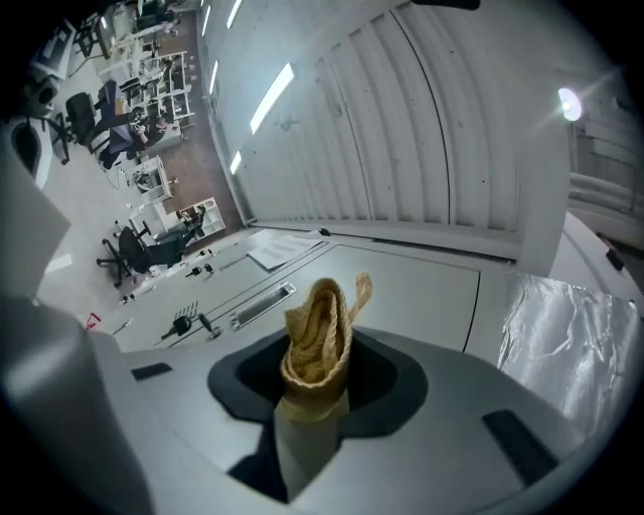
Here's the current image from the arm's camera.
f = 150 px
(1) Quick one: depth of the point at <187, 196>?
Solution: 3.59 m
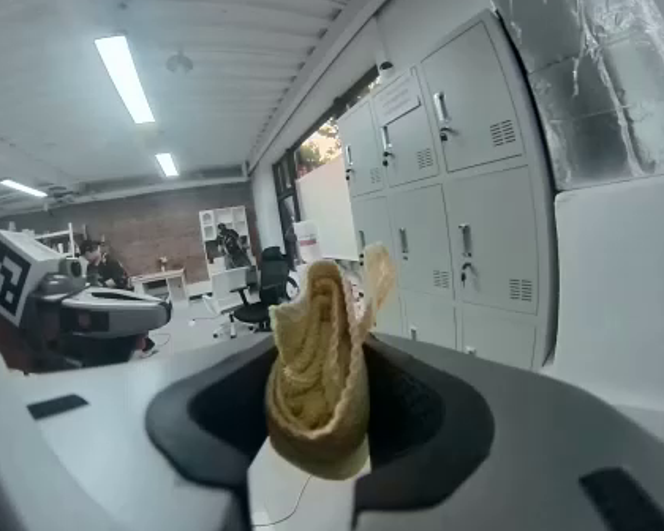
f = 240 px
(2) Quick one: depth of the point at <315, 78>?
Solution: 1.89 m
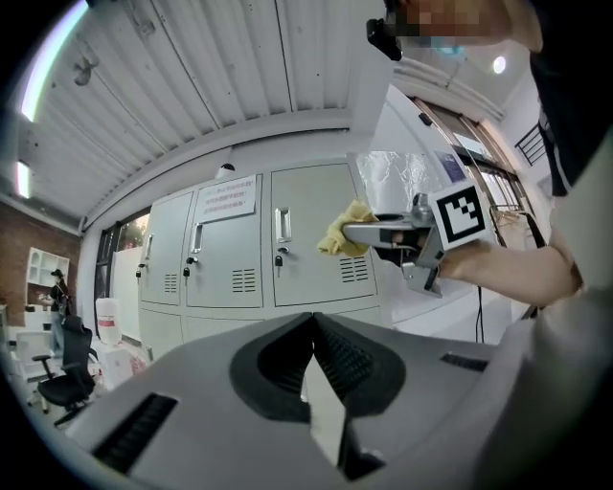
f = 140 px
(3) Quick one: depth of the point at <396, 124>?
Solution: 1.14 m
